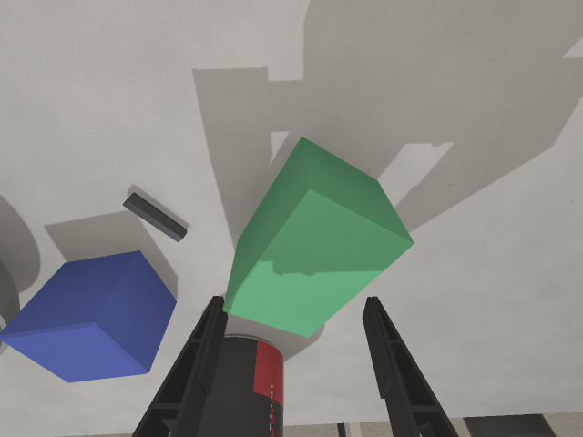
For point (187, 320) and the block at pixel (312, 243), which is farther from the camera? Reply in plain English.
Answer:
Of point (187, 320) and the block at pixel (312, 243), the one with the larger depth is point (187, 320).
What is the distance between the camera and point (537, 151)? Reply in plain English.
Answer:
From the lens, point (537, 151) is about 12.0 cm away.
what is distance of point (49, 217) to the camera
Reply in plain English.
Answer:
The picture puts point (49, 217) at a depth of 13.7 cm.
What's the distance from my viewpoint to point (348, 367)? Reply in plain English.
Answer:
The range from the camera to point (348, 367) is 23.8 cm.
